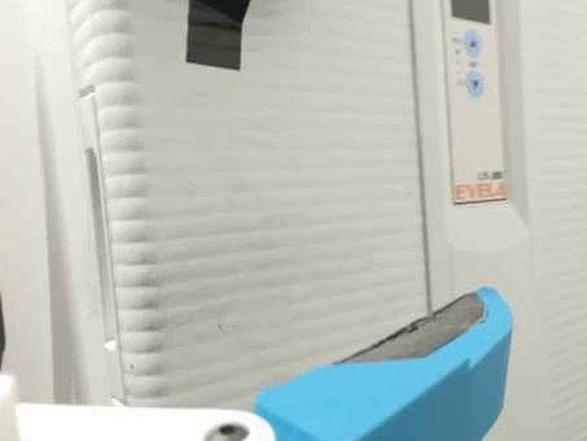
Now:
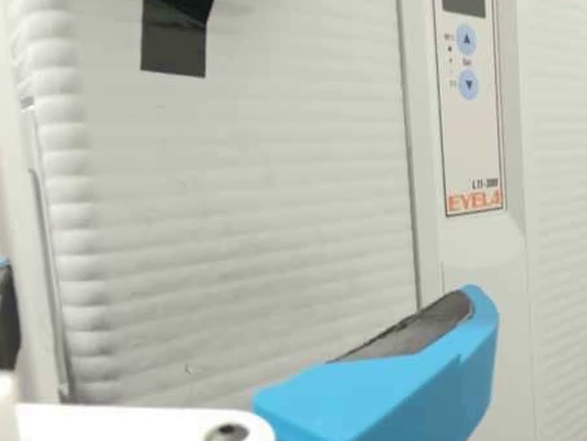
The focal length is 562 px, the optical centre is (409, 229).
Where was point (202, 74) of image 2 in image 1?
[238, 68]
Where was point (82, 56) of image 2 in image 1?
[138, 49]
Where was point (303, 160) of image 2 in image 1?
[324, 146]
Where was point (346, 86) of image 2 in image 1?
[363, 82]
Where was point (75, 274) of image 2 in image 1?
[127, 236]
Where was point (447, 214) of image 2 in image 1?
[454, 202]
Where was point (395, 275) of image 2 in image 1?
[406, 255]
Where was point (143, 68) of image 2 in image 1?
[188, 61]
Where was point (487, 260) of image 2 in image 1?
[492, 246]
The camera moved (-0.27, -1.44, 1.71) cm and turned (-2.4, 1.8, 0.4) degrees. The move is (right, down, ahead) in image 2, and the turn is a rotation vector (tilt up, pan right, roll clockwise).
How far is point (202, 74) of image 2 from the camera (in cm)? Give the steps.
In image 1: (238, 68)
Lens distortion: small
Without the rotation = (238, 68) rotated by (2.4, -1.8, -0.4) degrees = (215, 42)
Shift in y = 42 - 74 = -32 px
Pixels from centre = 42 - 229 = -187 px
Depth = (focal length * move down - pixels from centre * move ahead) / shift = (562 * (-1.44) - (-187) * 1.71) / (-32) = (-809.28 - (-319.77)) / (-32) = -489.51 / (-32) = 15.3 cm
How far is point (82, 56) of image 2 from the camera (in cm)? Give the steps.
In image 1: (138, 49)
Lens distortion: small
Without the rotation = (138, 49) rotated by (2.4, -1.8, -0.4) degrees = (110, 22)
Shift in y = 22 - 56 = -34 px
Pixels from centre = 22 - 229 = -207 px
Depth = (focal length * move down - pixels from centre * move ahead) / shift = (562 * (-1.44) - (-207) * 1.71) / (-34) = (-809.28 - (-353.97)) / (-34) = -455.31 / (-34) = 13.4 cm
